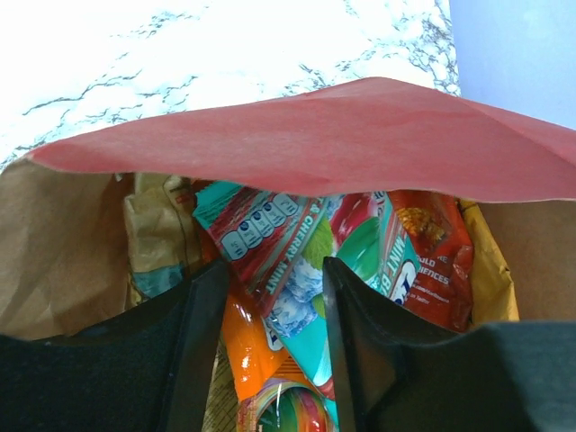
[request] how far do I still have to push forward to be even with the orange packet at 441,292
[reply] 1.5 in forward.
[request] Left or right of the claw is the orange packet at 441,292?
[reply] That's right.
